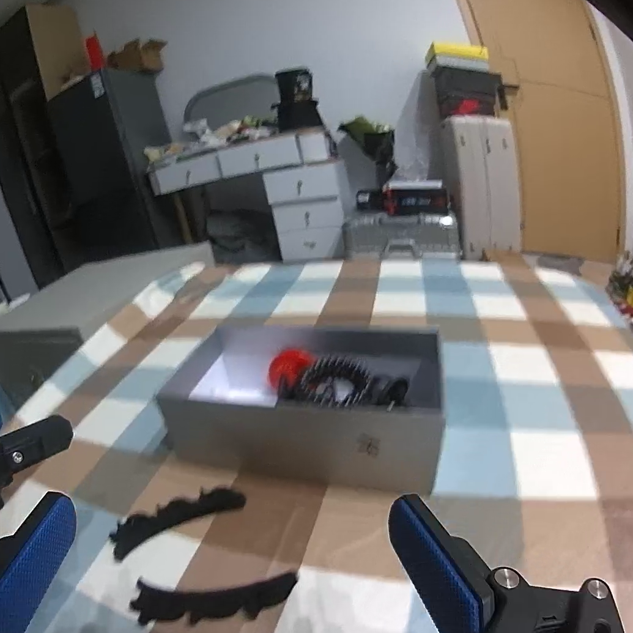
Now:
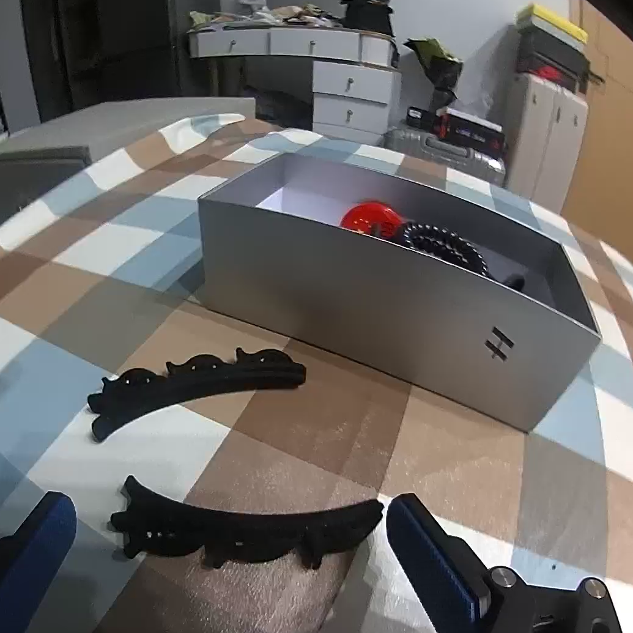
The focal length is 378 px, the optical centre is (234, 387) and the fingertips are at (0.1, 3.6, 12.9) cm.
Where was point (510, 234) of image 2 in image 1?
[396, 344]
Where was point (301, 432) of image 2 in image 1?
[246, 536]
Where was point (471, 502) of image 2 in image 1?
[372, 561]
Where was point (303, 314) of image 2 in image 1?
[240, 457]
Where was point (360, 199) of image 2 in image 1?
[280, 348]
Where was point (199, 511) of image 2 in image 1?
[184, 592]
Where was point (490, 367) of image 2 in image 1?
[373, 462]
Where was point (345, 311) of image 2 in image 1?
[264, 451]
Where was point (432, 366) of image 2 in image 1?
[334, 472]
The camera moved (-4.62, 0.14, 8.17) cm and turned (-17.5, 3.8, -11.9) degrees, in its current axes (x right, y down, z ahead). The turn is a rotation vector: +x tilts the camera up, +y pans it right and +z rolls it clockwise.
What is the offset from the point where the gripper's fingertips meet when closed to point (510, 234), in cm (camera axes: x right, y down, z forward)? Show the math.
Same point in image 1: (396, 344)
Lens distortion: too large to triangulate
Estimated depth ≈ 16.0 cm
Right of the camera ≈ 15.8 cm
Down from the camera ≈ -8.7 cm
Offset = (right, down, depth) − fingertips = (15.8, -8.7, 16.0) − (0.1, 3.6, 12.9) = (15.7, -12.3, 3.1) cm
Between the fingers? no
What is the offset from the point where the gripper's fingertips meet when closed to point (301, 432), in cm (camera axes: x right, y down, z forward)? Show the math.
Same point in image 1: (246, 536)
Lens distortion: small
Without the rotation = (246, 536) rotated by (17.5, -3.8, 11.9) degrees = (203, 411)
Disparity in x = 203 − 301 = -98 px
Pixels from centre = 203 − 234 = -31 px
Depth = (focal length × move right − pixels from centre × move ahead) / disparity = (378 × (-4.62) − (-31) × 8.17) / (-98) = (-1746.36 − (-253.27)) / (-98) = -1493.09 / (-98) = 15.2 cm
Right of the camera = (x − centre x) × depth / focal length = (301 − 234) × 15.2 / 378 = 2.7 cm
Down from the camera = (y − centre y) × depth / focal length = (432 − 387) × 15.2 / 378 = 1.8 cm
Offset = (right, down, depth) − fingertips = (2.7, 1.8, 15.2) − (0.1, 3.6, 12.9) = (2.6, -1.8, 2.3) cm
Between the fingers? no
